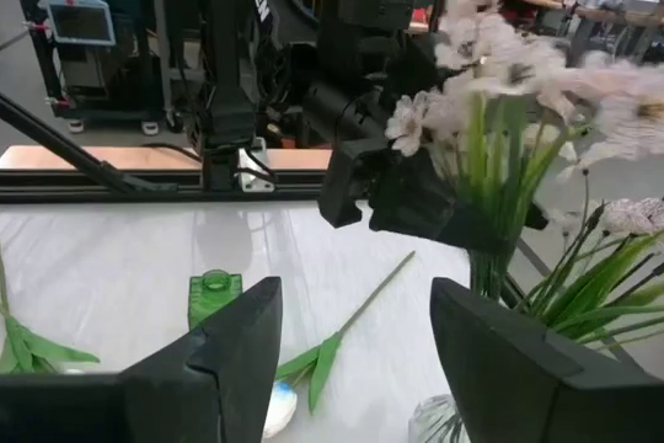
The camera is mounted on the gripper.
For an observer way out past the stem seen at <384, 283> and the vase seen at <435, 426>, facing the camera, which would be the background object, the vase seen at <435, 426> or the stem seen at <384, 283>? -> the vase
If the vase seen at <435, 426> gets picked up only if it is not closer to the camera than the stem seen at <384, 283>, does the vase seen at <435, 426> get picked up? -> no
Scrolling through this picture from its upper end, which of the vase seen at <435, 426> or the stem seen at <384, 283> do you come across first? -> the stem
